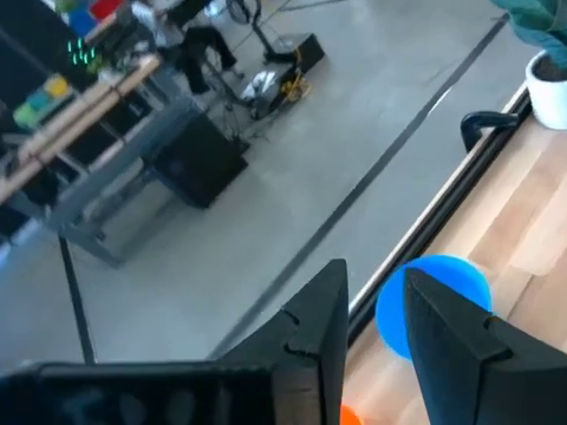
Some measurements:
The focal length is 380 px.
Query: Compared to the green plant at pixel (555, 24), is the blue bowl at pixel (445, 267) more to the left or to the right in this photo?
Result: left
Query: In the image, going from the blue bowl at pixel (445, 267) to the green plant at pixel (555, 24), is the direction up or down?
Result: up
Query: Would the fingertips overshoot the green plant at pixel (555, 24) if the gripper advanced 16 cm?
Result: No.
